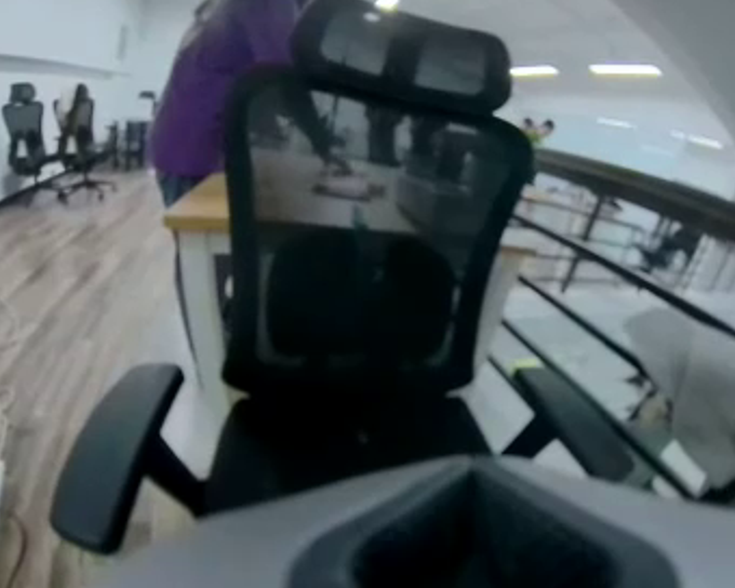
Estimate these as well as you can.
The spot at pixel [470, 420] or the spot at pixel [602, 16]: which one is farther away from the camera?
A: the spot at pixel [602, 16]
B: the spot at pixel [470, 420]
A
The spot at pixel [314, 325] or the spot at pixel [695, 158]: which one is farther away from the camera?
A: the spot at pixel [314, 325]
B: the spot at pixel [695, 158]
B
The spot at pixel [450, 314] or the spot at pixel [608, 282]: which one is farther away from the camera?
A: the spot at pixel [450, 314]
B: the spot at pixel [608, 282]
B
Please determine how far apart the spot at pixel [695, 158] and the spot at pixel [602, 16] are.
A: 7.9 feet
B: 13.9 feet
A
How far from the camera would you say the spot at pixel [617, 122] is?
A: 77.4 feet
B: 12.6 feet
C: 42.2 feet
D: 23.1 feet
B
